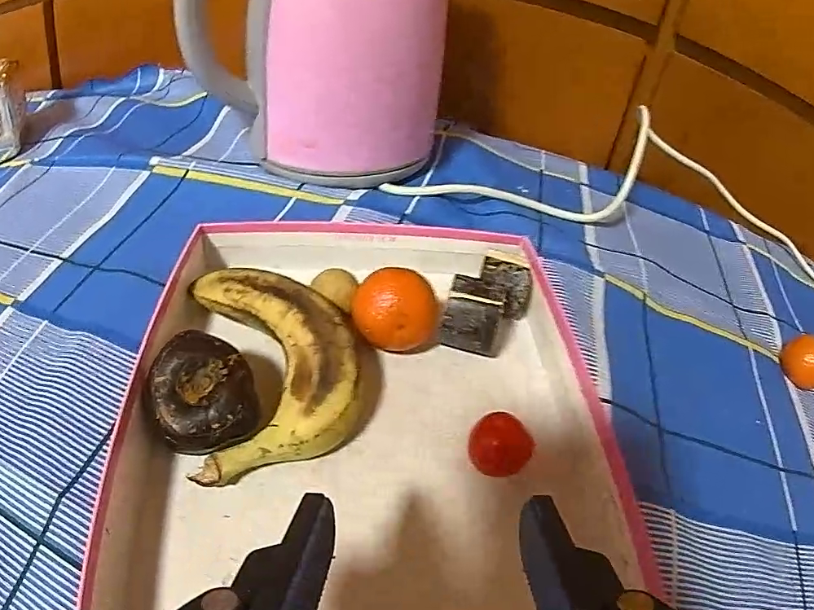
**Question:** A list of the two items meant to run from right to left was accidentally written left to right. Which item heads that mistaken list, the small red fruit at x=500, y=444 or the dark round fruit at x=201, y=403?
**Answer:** The dark round fruit

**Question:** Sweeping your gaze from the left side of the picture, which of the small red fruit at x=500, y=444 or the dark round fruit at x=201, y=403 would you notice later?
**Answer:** The small red fruit

